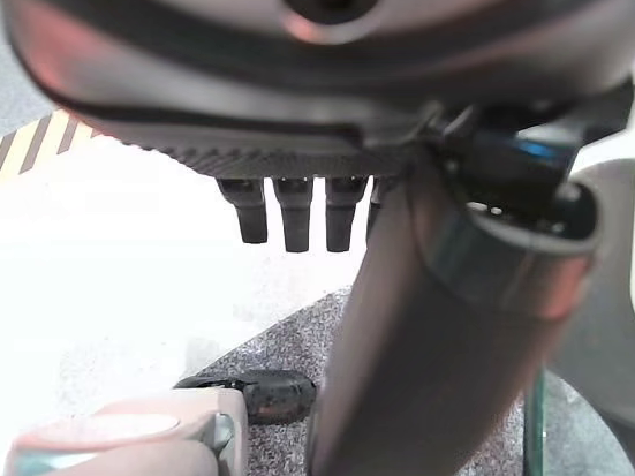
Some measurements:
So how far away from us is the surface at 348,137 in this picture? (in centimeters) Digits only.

6.0

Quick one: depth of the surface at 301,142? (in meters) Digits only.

0.063

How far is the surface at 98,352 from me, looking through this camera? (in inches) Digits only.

18.8

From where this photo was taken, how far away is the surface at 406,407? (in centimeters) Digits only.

6.0

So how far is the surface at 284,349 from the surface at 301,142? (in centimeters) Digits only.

47.9

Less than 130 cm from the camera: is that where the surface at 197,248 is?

Yes

